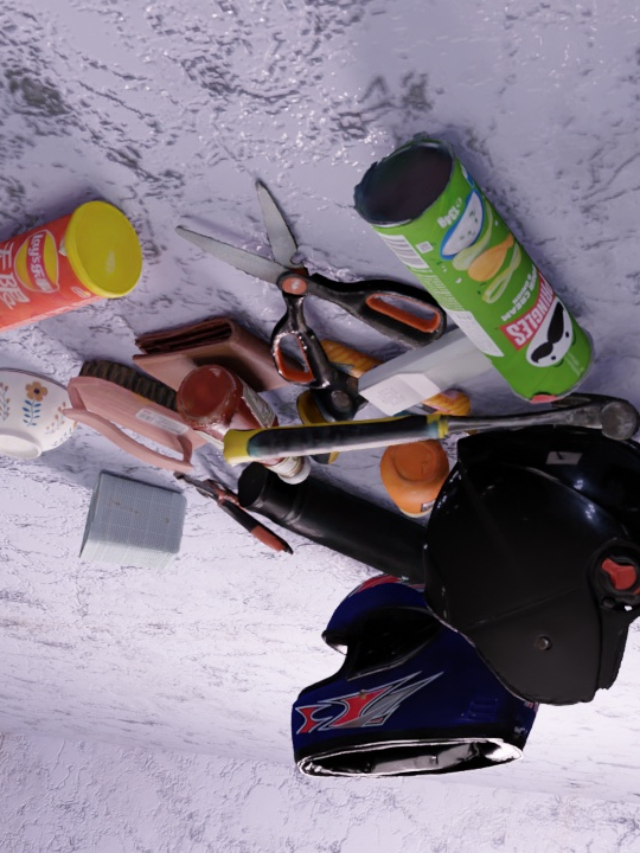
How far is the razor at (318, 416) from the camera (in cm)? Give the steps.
Edge pixels: (303, 392), (334, 461)
Actual span across the line of sight ≈ 7.1 cm
Apparent span = √((334 − 303)² + (461 − 392)²) = 76 px
Focal length ≈ 1090 px
Distance from the camera = focal length × actual span / apparent span = 1090 × 7.1 / 76 = 101.8 cm
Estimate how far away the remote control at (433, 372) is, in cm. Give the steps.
Edge pixels: (366, 400), (476, 347)
Actual span across the line of sight ≈ 10.0 cm
Apparent span = √((476 − 366)² + (400 − 347)²) = 122 px
Distance from the camera = focal length × actual span / apparent span = 1090 × 10.0 / 122 = 89.3 cm
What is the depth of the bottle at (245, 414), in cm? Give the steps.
Edge pixels: (188, 372), (299, 483)
Actual span across the line of sight ≈ 14.3 cm
Apparent span = √((299 − 188)² + (483 − 372)²) = 157 px
Distance from the camera = focal length × actual span / apparent span = 1090 × 14.3 / 157 = 99.3 cm
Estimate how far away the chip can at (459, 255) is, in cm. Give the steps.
Edge pixels: (384, 158), (580, 383)
Actual span across the line of sight ≈ 20.5 cm
Apparent span = √((580 − 384)² + (383 − 158)²) = 298 px
Distance from the camera = focal length × actual span / apparent span = 1090 × 20.5 / 298 = 75.0 cm
